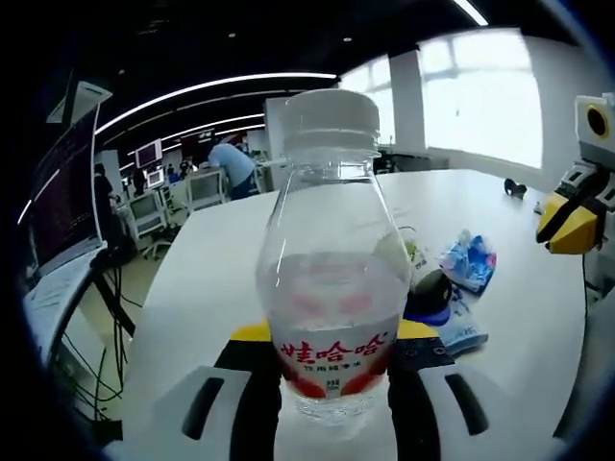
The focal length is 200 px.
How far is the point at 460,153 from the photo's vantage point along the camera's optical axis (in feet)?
6.685

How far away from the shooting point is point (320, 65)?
10.416ft

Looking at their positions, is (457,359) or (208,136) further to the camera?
(208,136)

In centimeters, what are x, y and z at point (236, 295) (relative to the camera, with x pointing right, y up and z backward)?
(-15.0, -9.6, -30.0)

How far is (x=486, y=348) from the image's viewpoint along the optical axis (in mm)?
162

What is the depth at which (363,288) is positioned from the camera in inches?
2.42

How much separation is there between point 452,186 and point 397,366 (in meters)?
1.074

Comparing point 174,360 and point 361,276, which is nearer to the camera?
point 361,276

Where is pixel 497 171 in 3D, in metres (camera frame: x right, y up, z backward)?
(1.947, 0.750, -1.645)

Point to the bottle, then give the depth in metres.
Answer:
(332, 259), 0.058 metres

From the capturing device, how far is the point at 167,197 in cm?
323.2

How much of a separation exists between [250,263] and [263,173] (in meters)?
3.138

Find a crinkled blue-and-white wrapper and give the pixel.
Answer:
[468,261]

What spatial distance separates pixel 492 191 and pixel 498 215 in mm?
465

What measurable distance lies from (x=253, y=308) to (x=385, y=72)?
3.916m

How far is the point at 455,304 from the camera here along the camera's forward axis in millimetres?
229

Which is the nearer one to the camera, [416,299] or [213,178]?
[416,299]

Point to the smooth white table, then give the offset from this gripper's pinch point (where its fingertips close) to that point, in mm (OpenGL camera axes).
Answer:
(231,240), offset (-252, 40, -367)

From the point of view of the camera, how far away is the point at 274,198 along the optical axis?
2.779ft

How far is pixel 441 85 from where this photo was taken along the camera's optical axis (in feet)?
6.067
